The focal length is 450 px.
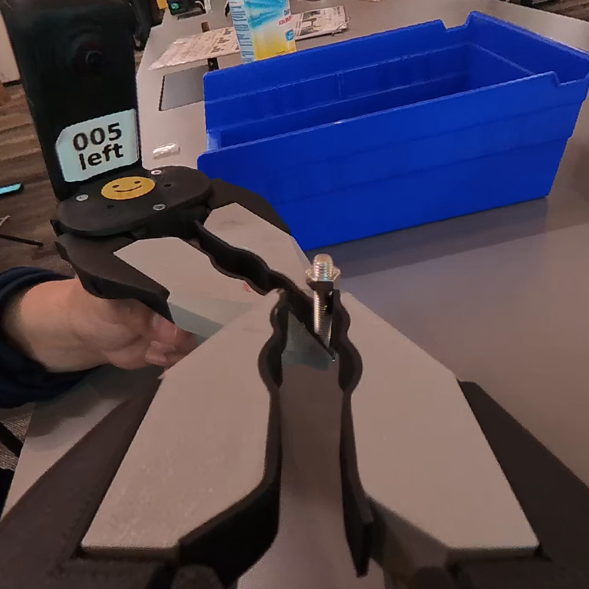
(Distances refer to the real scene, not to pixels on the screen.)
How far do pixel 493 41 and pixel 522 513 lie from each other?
0.486 metres

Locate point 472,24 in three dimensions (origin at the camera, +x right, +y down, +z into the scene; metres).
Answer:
(0.179, -0.265, 0.472)

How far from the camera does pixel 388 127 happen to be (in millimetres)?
315

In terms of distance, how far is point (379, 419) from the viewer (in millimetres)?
83

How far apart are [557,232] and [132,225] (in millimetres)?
305

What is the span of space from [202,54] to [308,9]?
35.6 cm

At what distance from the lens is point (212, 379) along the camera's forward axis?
0.310ft

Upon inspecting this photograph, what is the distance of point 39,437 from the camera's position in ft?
0.931

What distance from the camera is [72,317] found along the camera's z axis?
0.888 ft

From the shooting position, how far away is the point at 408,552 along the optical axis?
0.207 ft

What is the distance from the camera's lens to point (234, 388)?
92 millimetres

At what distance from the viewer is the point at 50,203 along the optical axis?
2.635 meters

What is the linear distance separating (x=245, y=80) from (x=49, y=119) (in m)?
0.318

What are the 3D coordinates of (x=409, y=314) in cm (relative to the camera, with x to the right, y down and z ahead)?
(7.9, 1.6, 30.3)

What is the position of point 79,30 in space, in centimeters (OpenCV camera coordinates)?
(-8.2, -9.9, 18.7)

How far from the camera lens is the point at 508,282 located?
0.310m
